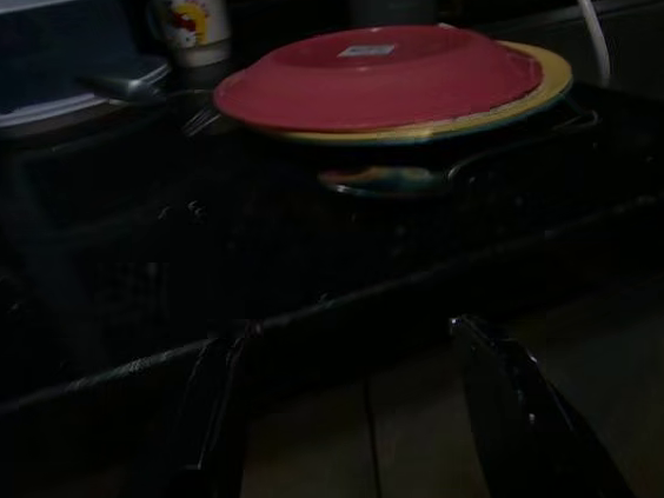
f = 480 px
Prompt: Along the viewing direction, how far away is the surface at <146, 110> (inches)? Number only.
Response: 16.8

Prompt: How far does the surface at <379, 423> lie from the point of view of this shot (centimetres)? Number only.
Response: 24.8

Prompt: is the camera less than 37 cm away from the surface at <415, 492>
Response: Yes

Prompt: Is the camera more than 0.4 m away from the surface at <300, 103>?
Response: No

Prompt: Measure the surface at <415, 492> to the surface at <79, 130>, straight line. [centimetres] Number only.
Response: 38.1

